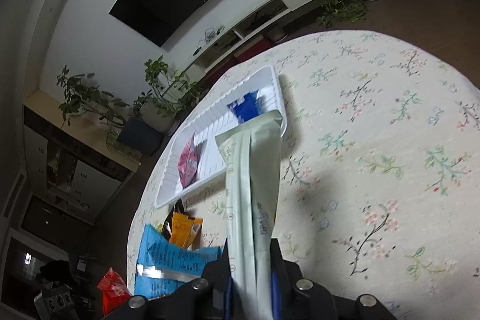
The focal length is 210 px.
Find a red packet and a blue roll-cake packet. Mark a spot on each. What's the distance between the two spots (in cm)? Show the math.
Red packet: pixel (188, 161), depth ≈ 35.9 cm
Blue roll-cake packet: pixel (245, 108), depth ≈ 27.7 cm
Offset across the image ≈ 12.0 cm
Depth offset = 35.9 - 27.7 = 8.2 cm
Straight-line distance = sqrt(offset across the image^2 + depth offset^2) = sqrt(12.0^2 + 8.2^2) = 14.5 cm
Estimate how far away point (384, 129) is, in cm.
16.4
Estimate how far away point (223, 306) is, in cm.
6.6
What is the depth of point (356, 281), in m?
0.131
